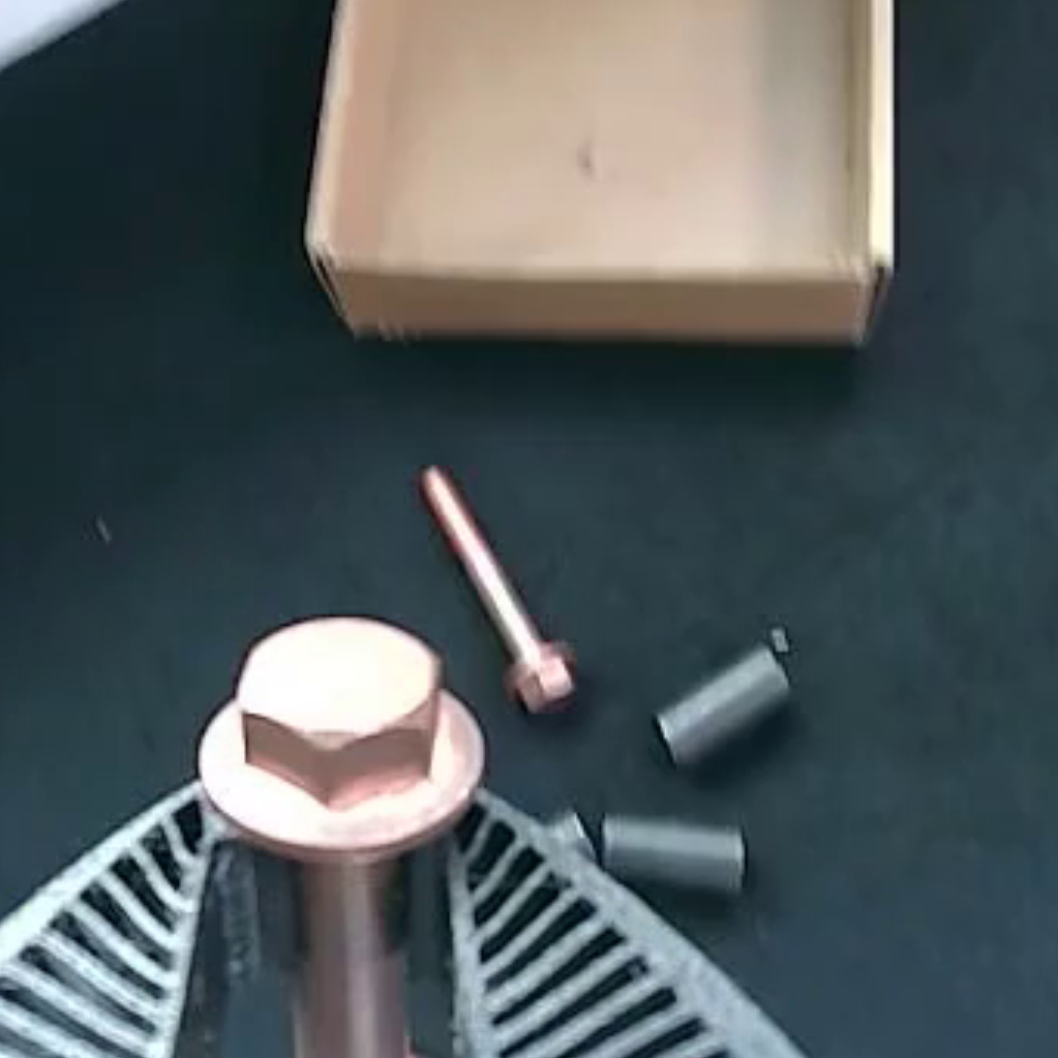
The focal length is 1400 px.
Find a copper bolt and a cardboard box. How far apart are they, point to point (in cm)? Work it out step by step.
Copper bolt: at (544, 662), depth ~ 38.5 cm
Cardboard box: at (606, 119), depth ~ 45.6 cm
Gap across the image ~ 17.4 cm
Depth gap = 45.6 - 38.5 = 7.1 cm
Straight-line distance = sqrt(gap across the image**2 + depth gap**2) = sqrt(17.4**2 + 7.1**2) = 18.8 cm
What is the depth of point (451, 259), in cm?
44.0
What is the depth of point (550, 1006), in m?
0.099
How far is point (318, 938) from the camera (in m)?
0.123
